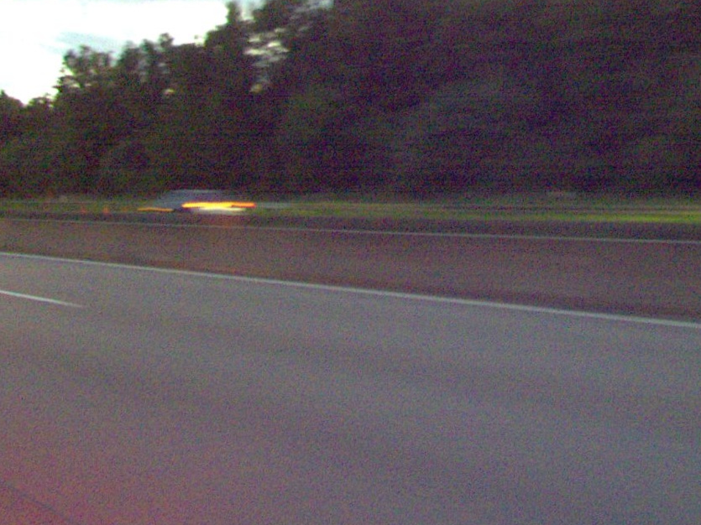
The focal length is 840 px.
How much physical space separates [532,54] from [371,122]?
10668 mm

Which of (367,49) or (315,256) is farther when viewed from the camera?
(367,49)

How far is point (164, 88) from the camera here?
73.9 meters

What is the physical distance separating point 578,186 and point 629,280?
102 feet

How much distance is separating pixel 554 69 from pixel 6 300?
38917 millimetres

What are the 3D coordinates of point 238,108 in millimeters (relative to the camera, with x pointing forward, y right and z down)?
(64760, -8471, -11454)

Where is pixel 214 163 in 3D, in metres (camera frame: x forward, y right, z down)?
(60.79, -9.55, -6.93)

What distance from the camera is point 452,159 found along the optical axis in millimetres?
45509

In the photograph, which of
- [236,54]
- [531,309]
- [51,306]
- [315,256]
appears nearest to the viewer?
[531,309]

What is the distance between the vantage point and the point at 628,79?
1532 inches

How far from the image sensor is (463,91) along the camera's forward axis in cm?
4770

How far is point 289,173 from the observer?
55420 millimetres

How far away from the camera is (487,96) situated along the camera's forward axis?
148 feet

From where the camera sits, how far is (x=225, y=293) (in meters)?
13.2

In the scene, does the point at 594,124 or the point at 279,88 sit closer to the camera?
the point at 594,124

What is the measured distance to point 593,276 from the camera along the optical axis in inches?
417

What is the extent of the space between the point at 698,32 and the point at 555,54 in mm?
8545

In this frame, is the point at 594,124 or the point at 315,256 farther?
the point at 594,124

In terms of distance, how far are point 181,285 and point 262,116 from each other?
158 ft

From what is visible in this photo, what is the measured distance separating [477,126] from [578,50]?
23.4 feet

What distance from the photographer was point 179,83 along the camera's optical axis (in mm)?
66986

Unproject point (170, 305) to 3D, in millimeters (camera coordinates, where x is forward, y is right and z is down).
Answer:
(12039, -2442, 557)

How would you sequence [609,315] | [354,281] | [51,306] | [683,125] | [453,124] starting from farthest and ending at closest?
[453,124] → [683,125] → [354,281] → [51,306] → [609,315]
